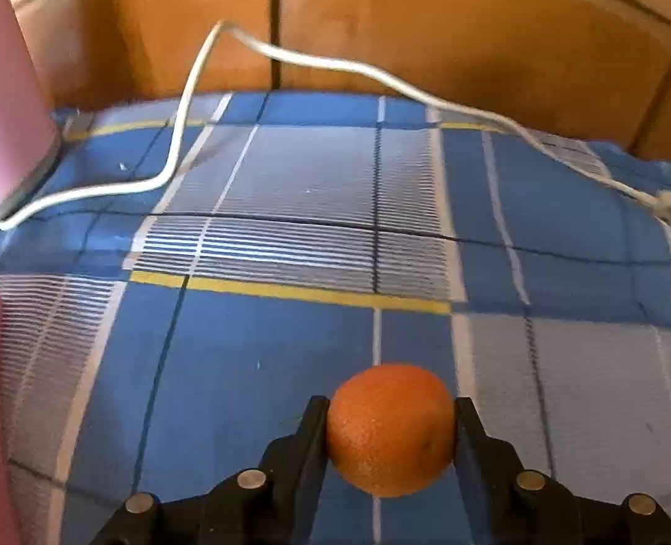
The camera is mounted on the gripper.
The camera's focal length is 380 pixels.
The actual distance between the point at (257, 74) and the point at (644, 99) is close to 39cm.
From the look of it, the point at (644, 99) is 27cm from the camera.
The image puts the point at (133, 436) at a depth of 13cm.
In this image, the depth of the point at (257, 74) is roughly 32cm.
